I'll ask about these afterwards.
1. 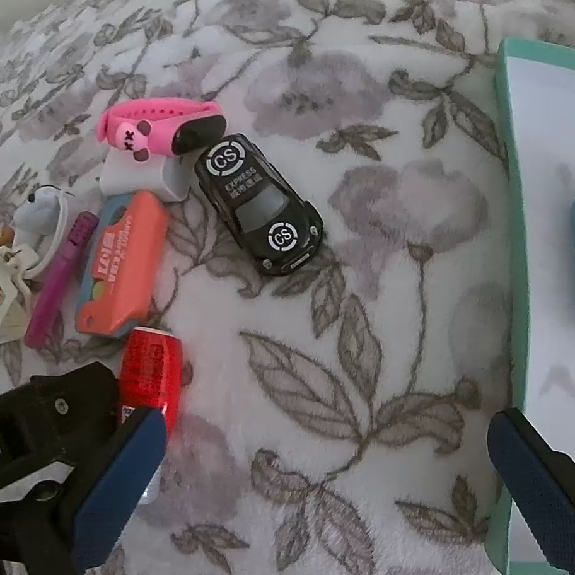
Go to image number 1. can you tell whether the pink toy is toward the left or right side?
left
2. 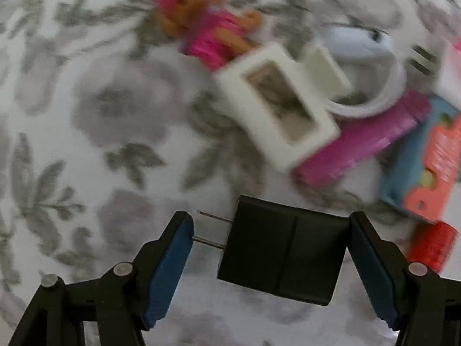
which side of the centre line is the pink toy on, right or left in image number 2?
right
